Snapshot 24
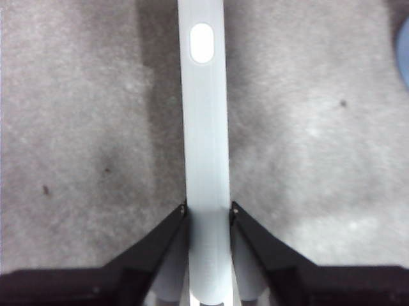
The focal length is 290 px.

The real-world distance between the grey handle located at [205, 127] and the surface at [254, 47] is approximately 2.2 inches.
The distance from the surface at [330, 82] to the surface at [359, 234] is 3.0 inches.
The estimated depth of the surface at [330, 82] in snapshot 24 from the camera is 5.7 inches.
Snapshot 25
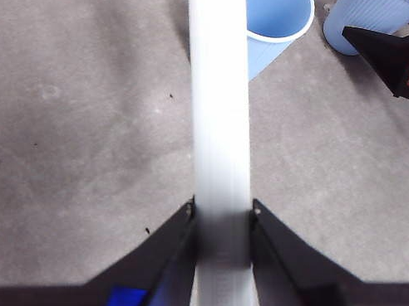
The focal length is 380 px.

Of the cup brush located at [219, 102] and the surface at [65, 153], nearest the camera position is the cup brush located at [219, 102].
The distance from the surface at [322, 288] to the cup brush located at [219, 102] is 2.6 inches.
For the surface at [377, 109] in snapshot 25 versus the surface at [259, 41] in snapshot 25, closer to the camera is the surface at [259, 41] in snapshot 25.
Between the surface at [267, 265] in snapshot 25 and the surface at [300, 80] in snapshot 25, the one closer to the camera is the surface at [267, 265] in snapshot 25.
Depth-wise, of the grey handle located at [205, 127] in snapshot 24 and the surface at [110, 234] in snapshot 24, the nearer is the grey handle located at [205, 127] in snapshot 24.
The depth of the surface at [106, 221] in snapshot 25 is 11.6 inches.
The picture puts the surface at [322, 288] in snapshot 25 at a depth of 2.6 inches.
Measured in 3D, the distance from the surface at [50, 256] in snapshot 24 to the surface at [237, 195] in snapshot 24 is 3.6 inches.
